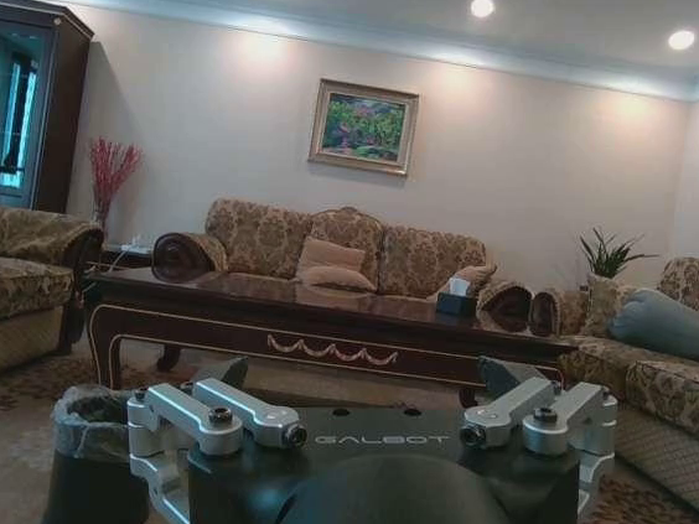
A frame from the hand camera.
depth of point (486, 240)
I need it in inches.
152.5 inches

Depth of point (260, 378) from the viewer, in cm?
247.9 centimetres

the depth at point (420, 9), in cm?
351.4 centimetres

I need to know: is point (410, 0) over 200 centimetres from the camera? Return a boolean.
true

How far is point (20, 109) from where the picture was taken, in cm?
334.6 centimetres

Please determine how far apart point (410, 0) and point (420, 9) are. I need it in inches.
5.5 inches

